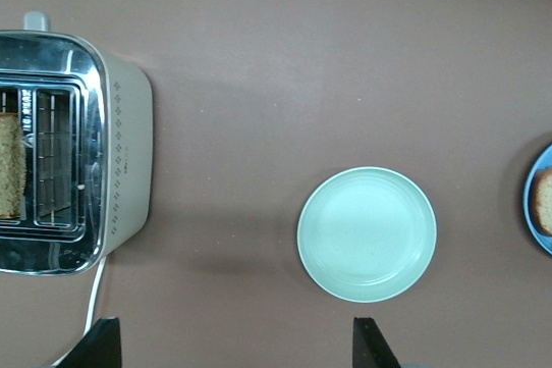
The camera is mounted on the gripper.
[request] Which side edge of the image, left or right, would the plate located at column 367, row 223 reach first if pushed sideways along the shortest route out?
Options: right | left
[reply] right
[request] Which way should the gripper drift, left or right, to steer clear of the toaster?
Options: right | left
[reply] right
